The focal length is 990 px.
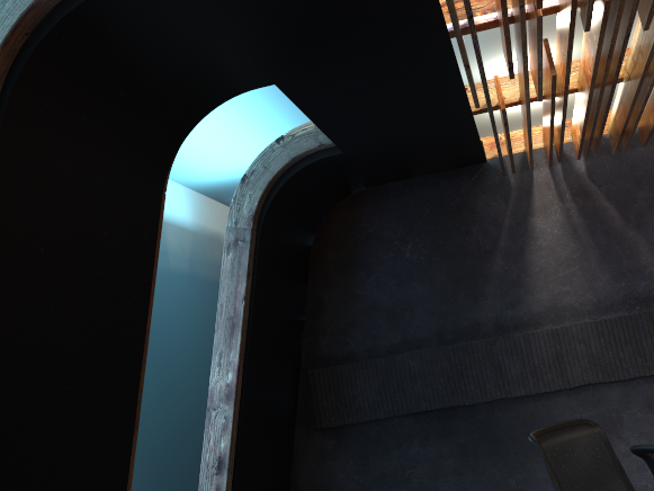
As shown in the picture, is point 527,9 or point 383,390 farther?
point 383,390

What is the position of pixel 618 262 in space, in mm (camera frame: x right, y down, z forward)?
(2174, 115, 7556)

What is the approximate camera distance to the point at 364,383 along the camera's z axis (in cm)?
784

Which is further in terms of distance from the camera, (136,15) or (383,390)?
(383,390)

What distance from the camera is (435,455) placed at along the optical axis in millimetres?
7701

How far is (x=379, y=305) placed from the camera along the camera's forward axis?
311 inches

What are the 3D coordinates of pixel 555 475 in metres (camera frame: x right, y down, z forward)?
(1.07, 1.06, 4.87)

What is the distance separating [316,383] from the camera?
7.91 metres

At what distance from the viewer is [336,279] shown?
798 centimetres

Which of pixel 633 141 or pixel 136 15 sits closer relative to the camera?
pixel 136 15

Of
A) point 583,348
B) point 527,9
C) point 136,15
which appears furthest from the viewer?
point 583,348

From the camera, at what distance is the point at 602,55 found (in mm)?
5032

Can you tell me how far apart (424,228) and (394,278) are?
1.52 ft

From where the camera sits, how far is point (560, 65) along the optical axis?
5295mm

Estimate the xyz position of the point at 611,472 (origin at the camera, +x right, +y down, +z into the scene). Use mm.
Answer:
(1406, 1106, 5151)

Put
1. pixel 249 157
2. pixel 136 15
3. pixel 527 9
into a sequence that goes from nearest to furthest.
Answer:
pixel 136 15 → pixel 527 9 → pixel 249 157

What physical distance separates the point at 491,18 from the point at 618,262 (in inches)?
138

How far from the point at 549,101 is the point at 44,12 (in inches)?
130

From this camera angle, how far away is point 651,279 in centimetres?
750

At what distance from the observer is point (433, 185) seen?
7.90 m

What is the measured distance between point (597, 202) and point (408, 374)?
1950 mm

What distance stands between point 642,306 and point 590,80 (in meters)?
2.71

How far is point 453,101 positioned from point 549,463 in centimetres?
203
